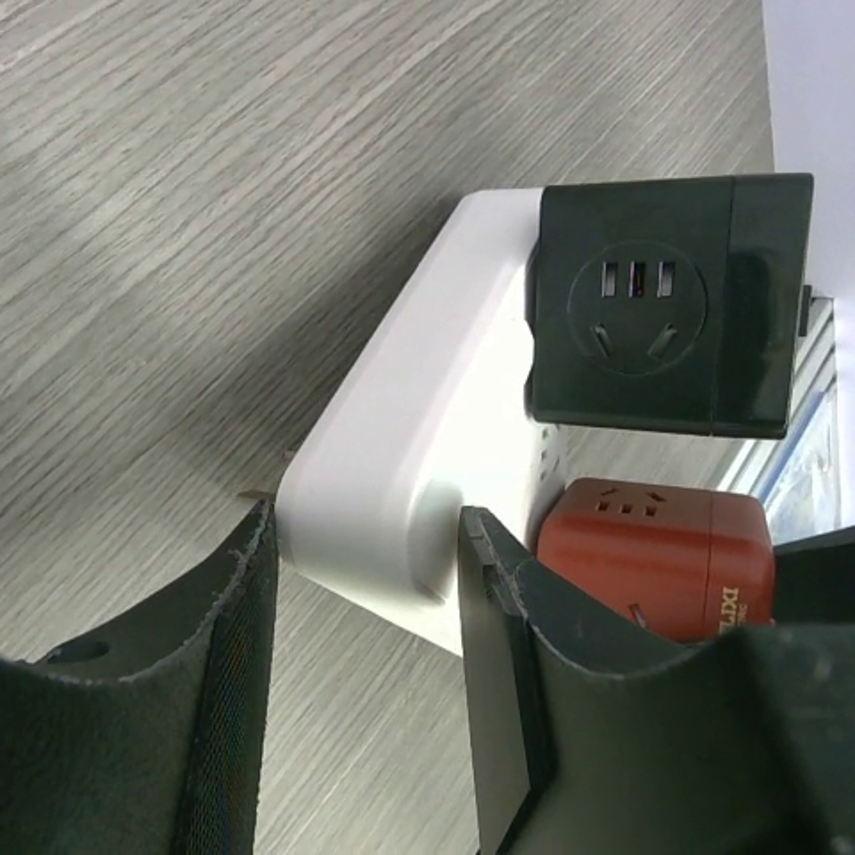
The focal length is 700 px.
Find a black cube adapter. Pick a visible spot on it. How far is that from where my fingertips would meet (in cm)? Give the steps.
Where the fingertips would meet: pixel (374, 517), depth ≈ 14.9 cm
Black cube adapter: pixel (667, 284), depth ≈ 15.2 cm
Ahead = object depth - fingertip depth = 15.2 - 14.9 = 0.3 cm
Right of the fingertips ≈ 6.4 cm
Down from the fingertips ≈ -5.0 cm
Distance = sqrt(ahead^2 + right^2 + down^2) = sqrt(0.3^2 + 6.4^2 + (-5.0)^2) = 8.1 cm
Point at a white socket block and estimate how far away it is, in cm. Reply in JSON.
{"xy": [426, 435], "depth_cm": 14.1}
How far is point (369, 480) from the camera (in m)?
0.14
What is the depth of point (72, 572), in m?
0.16
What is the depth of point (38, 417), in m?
0.14
